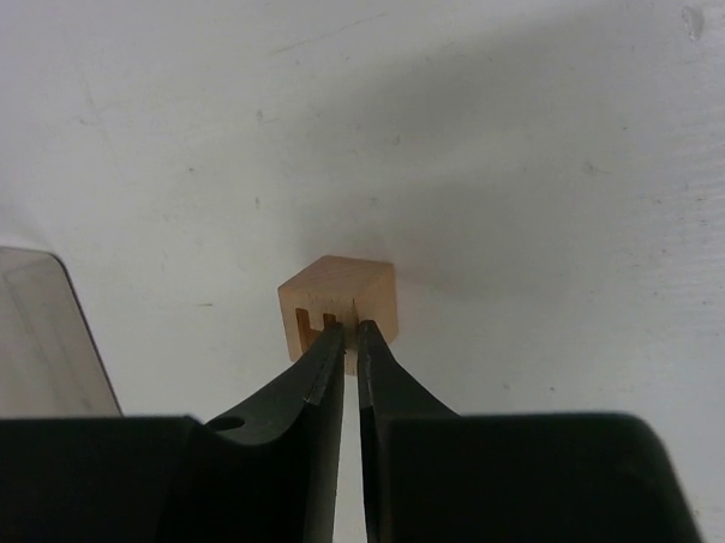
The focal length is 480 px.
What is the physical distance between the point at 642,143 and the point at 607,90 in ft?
0.054

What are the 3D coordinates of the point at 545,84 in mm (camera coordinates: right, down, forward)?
(49, -50, 125)

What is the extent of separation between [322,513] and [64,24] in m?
0.220

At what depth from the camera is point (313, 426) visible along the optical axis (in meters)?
0.071

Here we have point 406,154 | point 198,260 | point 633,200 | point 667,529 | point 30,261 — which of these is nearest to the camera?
point 667,529

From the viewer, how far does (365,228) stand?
6.64 inches

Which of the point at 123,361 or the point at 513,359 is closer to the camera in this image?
the point at 513,359

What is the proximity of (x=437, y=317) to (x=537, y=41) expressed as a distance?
0.303ft

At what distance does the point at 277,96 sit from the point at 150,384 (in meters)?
0.196

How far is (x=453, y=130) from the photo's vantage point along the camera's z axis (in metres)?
0.141

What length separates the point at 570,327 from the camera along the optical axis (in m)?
0.149

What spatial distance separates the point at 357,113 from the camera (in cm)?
15.3

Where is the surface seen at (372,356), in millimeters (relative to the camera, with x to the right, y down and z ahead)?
(2, 20, 109)

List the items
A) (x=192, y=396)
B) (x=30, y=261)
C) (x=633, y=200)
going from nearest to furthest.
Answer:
(x=633, y=200) → (x=192, y=396) → (x=30, y=261)

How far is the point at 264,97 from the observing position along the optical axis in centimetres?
16.6

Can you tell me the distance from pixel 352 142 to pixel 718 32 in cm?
10.0

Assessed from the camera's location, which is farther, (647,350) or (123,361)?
(123,361)

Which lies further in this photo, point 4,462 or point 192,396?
point 192,396

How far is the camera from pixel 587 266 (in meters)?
0.139

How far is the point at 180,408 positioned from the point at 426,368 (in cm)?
16.6

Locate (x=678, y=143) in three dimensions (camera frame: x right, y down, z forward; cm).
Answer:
(8.0, -3.2, 11.7)

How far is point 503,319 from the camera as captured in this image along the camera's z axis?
0.158m

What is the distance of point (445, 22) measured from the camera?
13.0cm
